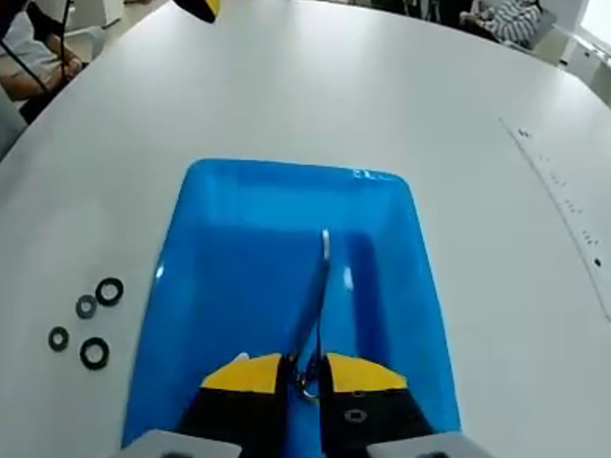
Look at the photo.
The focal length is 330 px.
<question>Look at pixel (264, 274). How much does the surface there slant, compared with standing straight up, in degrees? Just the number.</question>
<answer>89</answer>
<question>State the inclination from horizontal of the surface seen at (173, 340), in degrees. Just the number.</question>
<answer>86</answer>
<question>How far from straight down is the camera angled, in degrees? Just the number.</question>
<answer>38</answer>
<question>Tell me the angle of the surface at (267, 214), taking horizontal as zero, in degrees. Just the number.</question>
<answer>82</answer>
